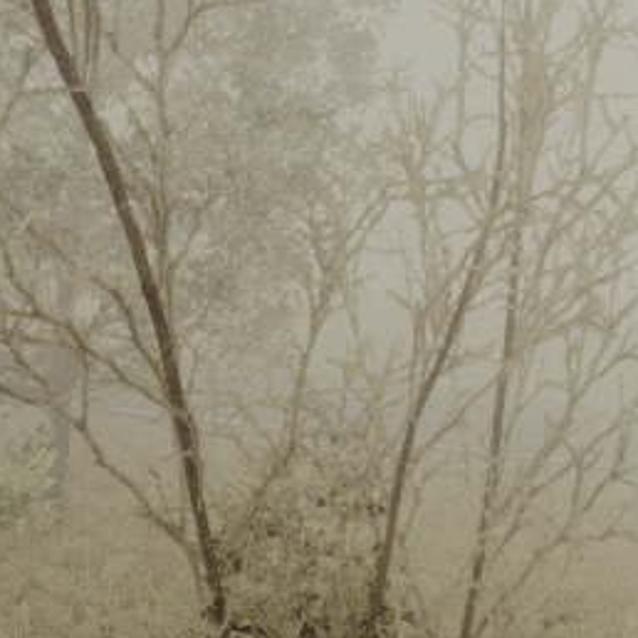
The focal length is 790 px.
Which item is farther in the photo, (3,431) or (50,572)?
(3,431)

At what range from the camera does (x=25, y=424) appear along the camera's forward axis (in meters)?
21.5

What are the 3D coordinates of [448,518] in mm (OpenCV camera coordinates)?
(2892, 4253, 16906)

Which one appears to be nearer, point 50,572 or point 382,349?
point 50,572

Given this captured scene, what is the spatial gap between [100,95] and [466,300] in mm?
10527

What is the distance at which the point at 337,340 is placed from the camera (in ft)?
114

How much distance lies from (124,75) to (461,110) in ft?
31.4

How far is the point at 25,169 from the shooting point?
12.1 meters

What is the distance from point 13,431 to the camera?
834 inches

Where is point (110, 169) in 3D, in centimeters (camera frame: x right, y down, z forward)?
(-90, -69, 394)

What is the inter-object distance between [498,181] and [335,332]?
1257 inches

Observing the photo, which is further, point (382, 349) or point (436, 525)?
point (382, 349)

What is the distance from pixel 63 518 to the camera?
15.8m

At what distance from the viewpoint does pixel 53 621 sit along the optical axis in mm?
12674

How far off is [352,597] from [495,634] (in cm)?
124

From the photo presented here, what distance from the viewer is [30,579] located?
14.3m

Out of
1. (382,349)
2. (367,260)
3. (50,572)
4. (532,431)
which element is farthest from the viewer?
(367,260)

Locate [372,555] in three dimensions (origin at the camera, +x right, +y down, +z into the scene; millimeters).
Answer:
(490, 1898, 6525)

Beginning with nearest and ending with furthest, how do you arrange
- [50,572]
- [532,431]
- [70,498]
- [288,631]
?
[288,631]
[50,572]
[70,498]
[532,431]

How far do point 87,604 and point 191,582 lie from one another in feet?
4.92

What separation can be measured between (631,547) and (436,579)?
5.25m

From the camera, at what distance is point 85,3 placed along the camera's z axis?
373 cm

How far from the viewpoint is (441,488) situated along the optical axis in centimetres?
1850
